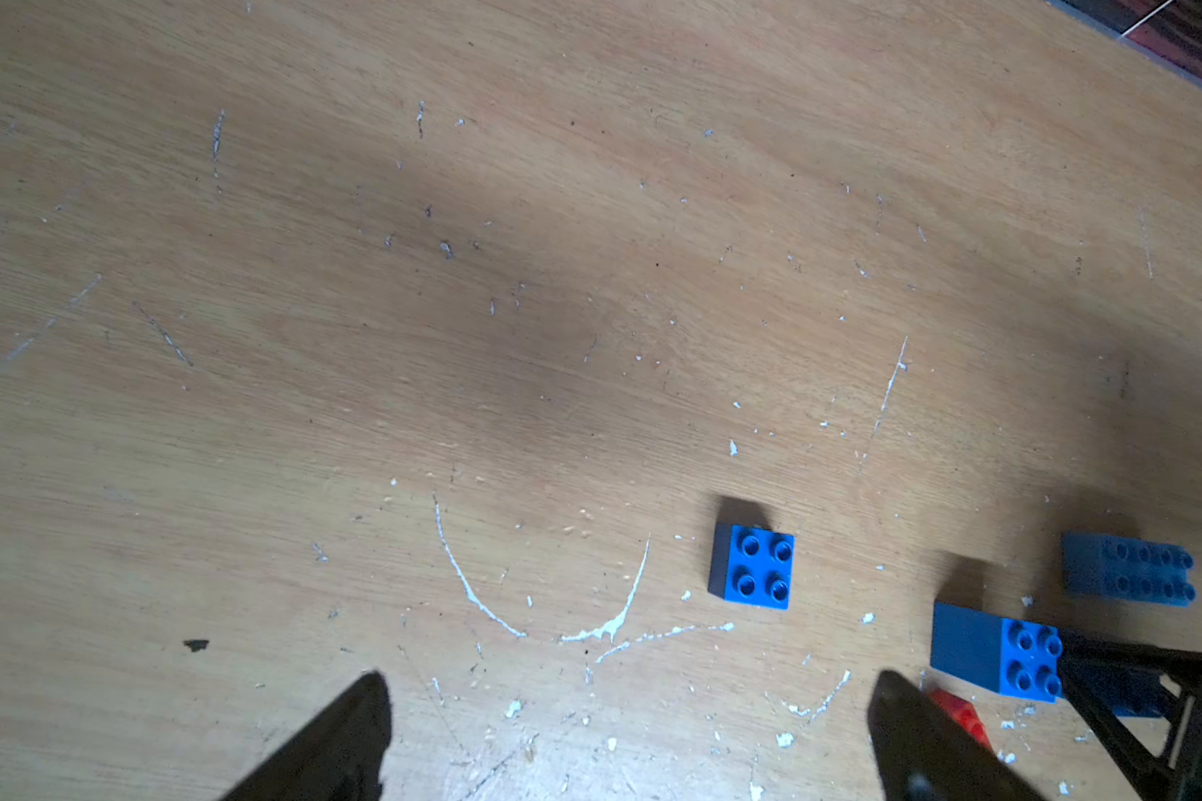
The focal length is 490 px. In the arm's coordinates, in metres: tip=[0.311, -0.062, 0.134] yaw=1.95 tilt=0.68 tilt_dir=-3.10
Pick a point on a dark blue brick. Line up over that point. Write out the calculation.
Dark blue brick: pixel (755, 554)
Spot straight below the gripper: (544, 589)
Offset right in the picture ≈ 0.092 m
Offset up in the picture ≈ 0.014 m
Picture right, in the arm's axes = (cos(yaw), sin(yaw)) = (cos(1.95), sin(1.95)) = (-0.370, 0.929)
Picture up, in the arm's axes = (-sin(yaw), cos(yaw)) = (-0.929, -0.370)
Move = offset right × picture right + offset up × picture up = 0.092 × (-0.370, 0.929) + 0.014 × (-0.929, -0.370) = (-0.047, 0.080) m
New position = tip + move = (0.311, -0.062) + (-0.047, 0.080) = (0.264, 0.018) m
Length of the move = √((-0.047)² + 0.080²) = 0.093 m
Already lined up (within 0.02 m)? 0.093 ≥ 0.02, so no
